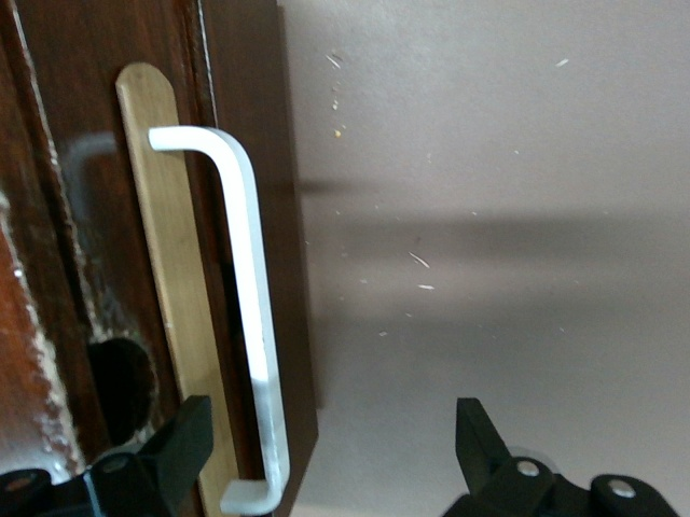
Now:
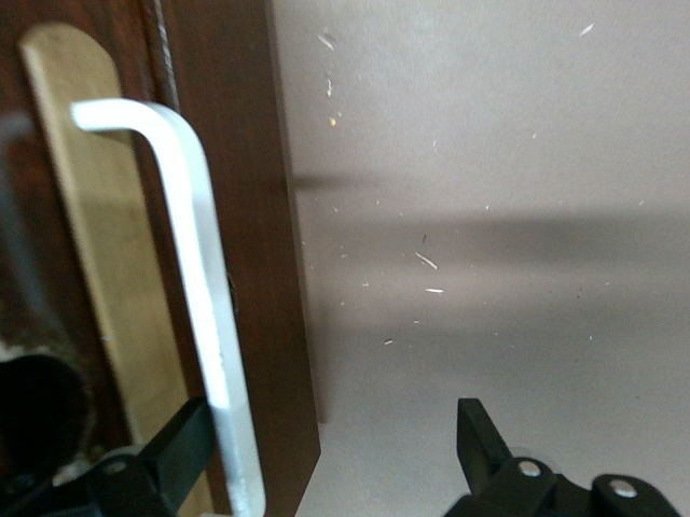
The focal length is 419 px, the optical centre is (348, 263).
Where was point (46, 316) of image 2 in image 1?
[127, 305]
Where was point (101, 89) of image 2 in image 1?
[165, 114]
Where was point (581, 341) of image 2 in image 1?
[553, 332]
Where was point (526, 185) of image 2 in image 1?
[509, 195]
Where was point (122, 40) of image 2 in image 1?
[177, 69]
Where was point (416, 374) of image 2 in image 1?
[408, 362]
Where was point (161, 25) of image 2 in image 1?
[206, 55]
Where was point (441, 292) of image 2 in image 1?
[432, 288]
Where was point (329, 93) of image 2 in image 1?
[335, 107]
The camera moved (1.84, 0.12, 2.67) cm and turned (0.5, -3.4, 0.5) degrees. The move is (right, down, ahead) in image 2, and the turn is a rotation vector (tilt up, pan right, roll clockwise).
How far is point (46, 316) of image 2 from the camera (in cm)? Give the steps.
In image 1: (127, 305)
Lens distortion: small
With the camera's turn undone = (127, 305) rotated by (-0.5, 3.4, -0.5) degrees = (158, 309)
Disparity in x = 158 - 46 = 112 px
Pixels from centre = 158 - 348 = -190 px
Depth = (focal length * move right - pixels from centre * move ahead) / disparity = (419 * 1.84 - (-190) * 2.67) / 112 = (770.96 - (-507.3)) / 112 = 1278.26 / 112 = 11.4 cm
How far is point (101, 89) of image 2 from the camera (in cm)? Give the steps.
In image 1: (165, 114)
Lens distortion: small
With the camera's turn undone = (165, 114) rotated by (-0.5, 3.4, -0.5) degrees = (193, 123)
Disparity in x = 193 - 101 = 92 px
Pixels from centre = 193 - 348 = -155 px
Depth = (focal length * move right - pixels from centre * move ahead) / disparity = (419 * 1.84 - (-155) * 2.67) / 92 = (770.96 - (-413.85)) / 92 = 1184.81 / 92 = 12.9 cm
